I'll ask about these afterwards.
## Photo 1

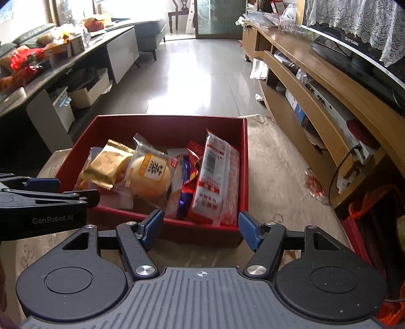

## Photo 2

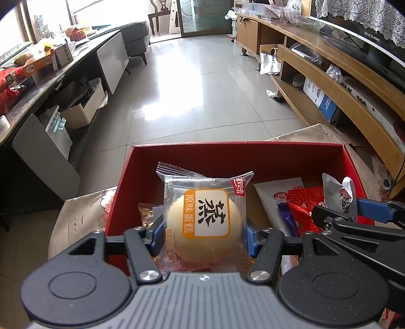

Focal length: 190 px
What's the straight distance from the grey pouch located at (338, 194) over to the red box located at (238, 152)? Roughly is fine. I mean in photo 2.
Straight line: 12 cm.
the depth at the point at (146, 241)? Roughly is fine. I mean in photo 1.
It's about 9 cm away.
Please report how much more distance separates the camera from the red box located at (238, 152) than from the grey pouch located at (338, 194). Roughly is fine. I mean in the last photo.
Around 7 cm deeper.
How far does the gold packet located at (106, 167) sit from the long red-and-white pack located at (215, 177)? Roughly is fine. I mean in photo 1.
My estimate is 14 cm.
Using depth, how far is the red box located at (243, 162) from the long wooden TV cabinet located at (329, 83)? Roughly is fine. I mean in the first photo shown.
It comes to 30 cm.
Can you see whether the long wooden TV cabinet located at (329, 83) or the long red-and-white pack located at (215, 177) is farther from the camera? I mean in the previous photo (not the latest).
Looks like the long wooden TV cabinet.
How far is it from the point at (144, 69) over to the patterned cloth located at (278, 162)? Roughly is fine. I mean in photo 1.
My estimate is 142 cm.
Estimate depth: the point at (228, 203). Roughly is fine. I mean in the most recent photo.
Estimated at 12 cm.
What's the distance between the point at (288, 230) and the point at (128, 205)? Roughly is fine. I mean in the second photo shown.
About 18 cm, straight-line.
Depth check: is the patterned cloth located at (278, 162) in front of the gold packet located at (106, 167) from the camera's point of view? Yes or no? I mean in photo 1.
no
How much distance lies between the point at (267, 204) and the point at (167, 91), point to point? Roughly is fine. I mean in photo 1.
roughly 99 cm
